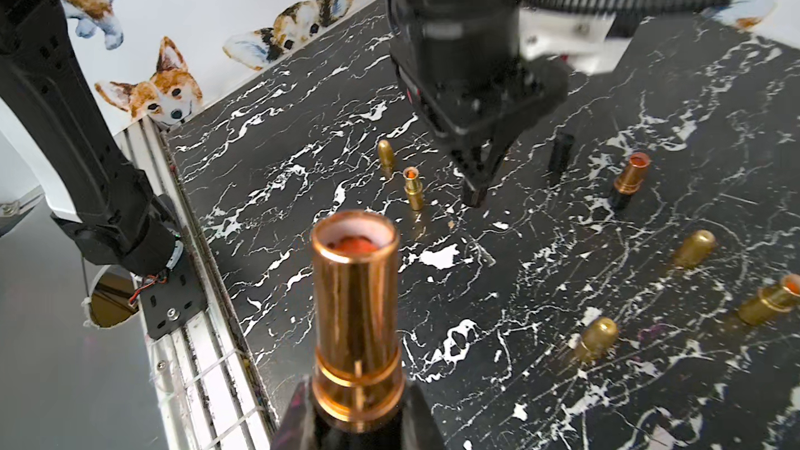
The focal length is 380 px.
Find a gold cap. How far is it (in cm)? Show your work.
Position in the image: (698, 245)
Endpoints: (678, 266), (711, 232)
Span in the image = √((711 − 678)² + (266 − 232)²) = 47 px
Physical span ≈ 4.0 cm
Distance from the camera = focal length × physical span ÷ span in the image = 380 × 4.0 ÷ 47 = 32.3 cm
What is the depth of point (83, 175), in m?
0.312
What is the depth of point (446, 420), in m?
0.327
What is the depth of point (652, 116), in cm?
44.1
